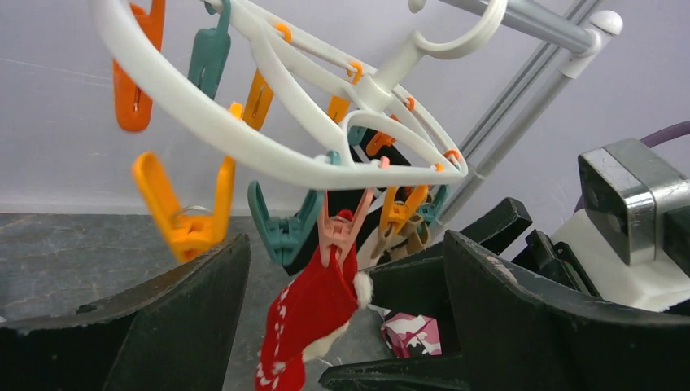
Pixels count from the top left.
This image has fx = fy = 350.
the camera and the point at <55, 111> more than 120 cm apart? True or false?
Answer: false
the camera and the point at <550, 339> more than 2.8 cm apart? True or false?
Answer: true
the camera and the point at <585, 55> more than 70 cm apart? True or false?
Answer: false
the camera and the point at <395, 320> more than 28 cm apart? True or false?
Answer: true
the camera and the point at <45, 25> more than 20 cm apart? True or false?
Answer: true
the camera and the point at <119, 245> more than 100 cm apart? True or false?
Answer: false
